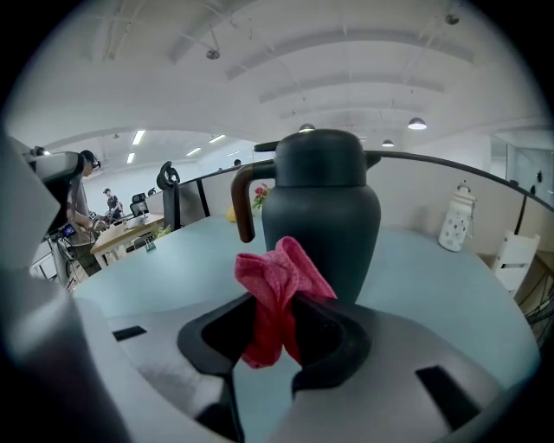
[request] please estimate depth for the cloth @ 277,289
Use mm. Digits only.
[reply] 87
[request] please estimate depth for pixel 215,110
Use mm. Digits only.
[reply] 2298
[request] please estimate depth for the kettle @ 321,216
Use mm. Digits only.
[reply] 93
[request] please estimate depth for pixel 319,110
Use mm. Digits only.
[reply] 3629
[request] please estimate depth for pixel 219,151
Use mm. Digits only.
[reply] 5154
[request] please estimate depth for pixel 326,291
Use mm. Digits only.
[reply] 95
